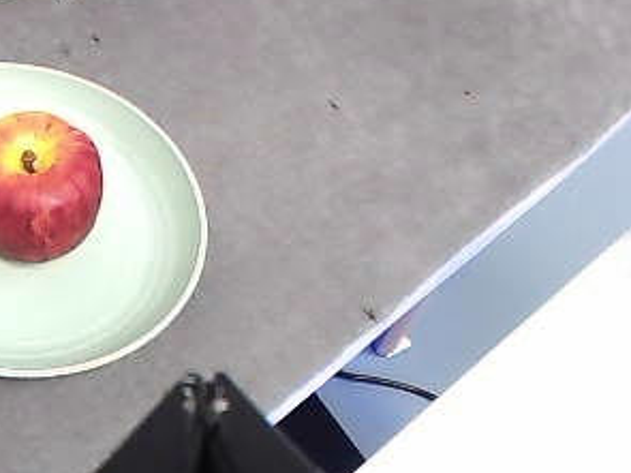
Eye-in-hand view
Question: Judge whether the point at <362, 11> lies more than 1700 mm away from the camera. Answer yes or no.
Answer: no

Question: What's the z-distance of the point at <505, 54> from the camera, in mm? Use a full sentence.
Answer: The distance from the camera to the point at <505, 54> is 745 mm.

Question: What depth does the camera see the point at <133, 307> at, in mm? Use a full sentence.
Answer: The camera sees the point at <133, 307> at a depth of 508 mm.

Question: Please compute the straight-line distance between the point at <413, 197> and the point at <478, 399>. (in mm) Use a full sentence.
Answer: Between the point at <413, 197> and the point at <478, 399>, the distance is 136 mm.

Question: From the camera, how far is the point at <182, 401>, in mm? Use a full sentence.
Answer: The distance from the camera to the point at <182, 401> comes out to 119 mm.

